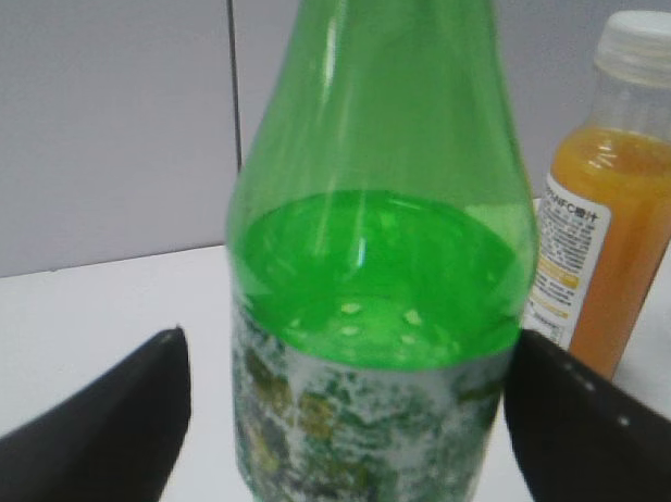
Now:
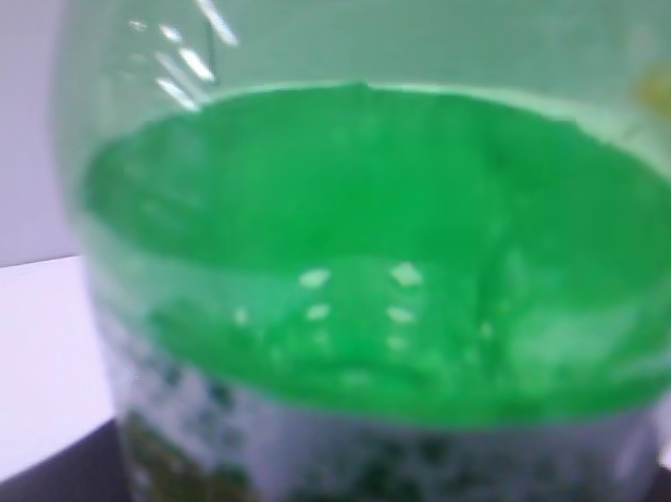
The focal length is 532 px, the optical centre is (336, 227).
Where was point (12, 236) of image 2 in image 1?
[74, 246]
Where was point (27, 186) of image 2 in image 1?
[87, 207]
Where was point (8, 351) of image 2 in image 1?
[80, 335]
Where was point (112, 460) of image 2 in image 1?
on the gripper
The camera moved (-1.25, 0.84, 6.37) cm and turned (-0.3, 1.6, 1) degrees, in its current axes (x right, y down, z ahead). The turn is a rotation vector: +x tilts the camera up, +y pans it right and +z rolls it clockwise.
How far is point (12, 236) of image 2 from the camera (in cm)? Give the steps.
Same point in image 1: (74, 246)
Lens distortion: small
Corrected for the turn = (74, 246) rotated by (0.3, -1.6, -1) degrees = (56, 248)
Disparity in x = 56 − 12 = 44 px
Pixels from centre = 56 − 336 = -280 px
Depth = (focal length × move right − pixels from centre × move ahead) ÷ disparity = (532 × (-1.25) − (-280) × 6.37) ÷ 44 = (-665 − (-1783.6)) ÷ 44 = 1118.6 ÷ 44 = 25.4 cm
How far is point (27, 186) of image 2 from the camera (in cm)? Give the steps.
Same point in image 1: (87, 207)
Lens distortion: small
Corrected for the turn = (87, 207) rotated by (0.3, -1.6, -1) degrees = (68, 208)
Disparity in x = 68 − 27 = 41 px
Pixels from centre = 68 − 336 = -268 px
Depth = (focal length × move right − pixels from centre × move ahead) ÷ disparity = (532 × (-1.25) − (-268) × 6.37) ÷ 41 = (-665 − (-1707.16)) ÷ 41 = 1042.16 ÷ 41 = 25.4 cm
